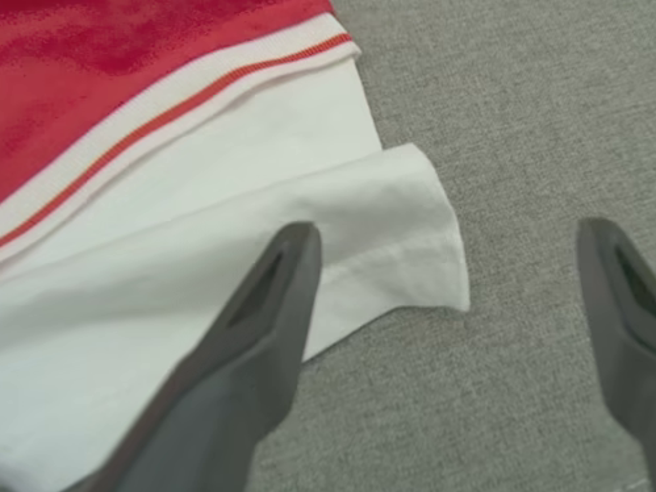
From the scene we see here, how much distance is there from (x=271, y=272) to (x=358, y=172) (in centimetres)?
5.9

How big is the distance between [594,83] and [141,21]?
135 mm

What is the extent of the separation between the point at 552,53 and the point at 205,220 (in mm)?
121

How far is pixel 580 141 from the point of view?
18.0cm

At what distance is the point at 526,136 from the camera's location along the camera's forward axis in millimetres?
181

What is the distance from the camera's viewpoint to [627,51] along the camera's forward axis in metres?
0.193

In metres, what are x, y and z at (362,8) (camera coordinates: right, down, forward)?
(0.011, -0.078, 0.208)

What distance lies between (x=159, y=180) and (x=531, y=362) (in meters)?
0.106

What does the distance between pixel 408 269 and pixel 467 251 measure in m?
0.019

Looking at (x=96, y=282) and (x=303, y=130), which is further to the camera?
(x=303, y=130)

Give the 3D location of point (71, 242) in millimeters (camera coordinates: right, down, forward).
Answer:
(-62, -1, 169)

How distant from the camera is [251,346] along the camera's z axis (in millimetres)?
84

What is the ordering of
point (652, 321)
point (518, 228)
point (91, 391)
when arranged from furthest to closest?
1. point (518, 228)
2. point (91, 391)
3. point (652, 321)

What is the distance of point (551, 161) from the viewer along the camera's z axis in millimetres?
177

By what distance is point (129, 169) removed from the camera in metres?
0.176

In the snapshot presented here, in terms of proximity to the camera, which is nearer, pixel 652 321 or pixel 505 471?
pixel 652 321

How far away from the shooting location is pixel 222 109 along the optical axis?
0.183m

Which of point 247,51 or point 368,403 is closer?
point 368,403

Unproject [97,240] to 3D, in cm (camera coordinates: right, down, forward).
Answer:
(-5.6, -0.2, 17.0)

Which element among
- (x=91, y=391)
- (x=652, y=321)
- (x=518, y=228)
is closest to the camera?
(x=652, y=321)

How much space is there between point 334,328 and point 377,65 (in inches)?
3.33

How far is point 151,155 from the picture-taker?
177 mm

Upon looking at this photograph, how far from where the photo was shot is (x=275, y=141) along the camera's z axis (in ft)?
0.592
